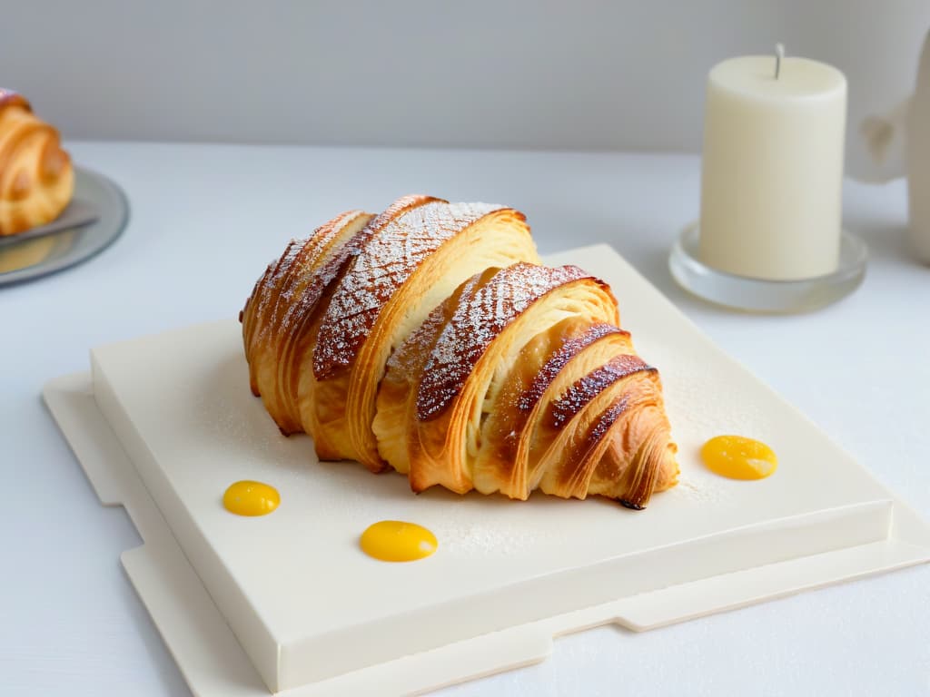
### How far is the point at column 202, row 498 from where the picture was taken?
25.1 inches

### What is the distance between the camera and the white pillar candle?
30.7 inches

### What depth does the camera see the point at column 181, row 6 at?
36.6 inches

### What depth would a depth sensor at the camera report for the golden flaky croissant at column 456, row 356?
24.7 inches

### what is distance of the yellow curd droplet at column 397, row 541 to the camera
24.3 inches

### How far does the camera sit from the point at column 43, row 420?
28.4 inches

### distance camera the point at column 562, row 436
24.7 inches

